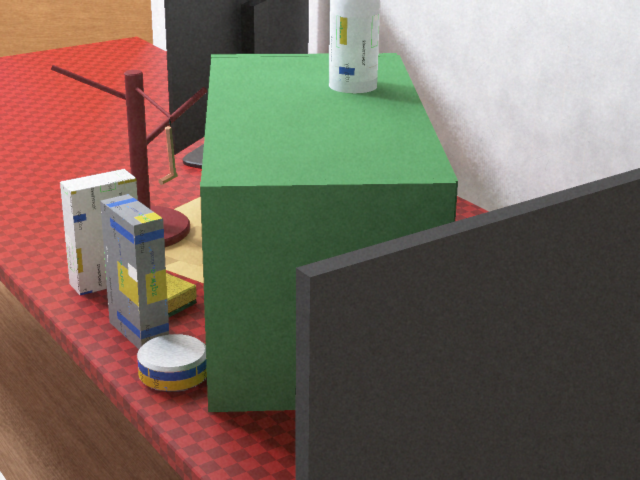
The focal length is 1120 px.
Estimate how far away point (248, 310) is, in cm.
124.4
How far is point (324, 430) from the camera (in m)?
0.949
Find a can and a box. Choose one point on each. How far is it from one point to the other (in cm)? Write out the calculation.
Can: pixel (172, 363), depth ≈ 132.7 cm
Box: pixel (135, 269), depth ≈ 137.0 cm
Gap in the image plane ≈ 12.1 cm
Depth gap = 137.0 - 132.7 = 4.3 cm
Total distance = √(gap in the image plane² + depth gap²) = √(12.1² + 4.3²) = 12.8 cm
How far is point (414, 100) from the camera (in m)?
1.451
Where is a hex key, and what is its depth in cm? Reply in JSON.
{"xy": [170, 157], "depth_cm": 152.5}
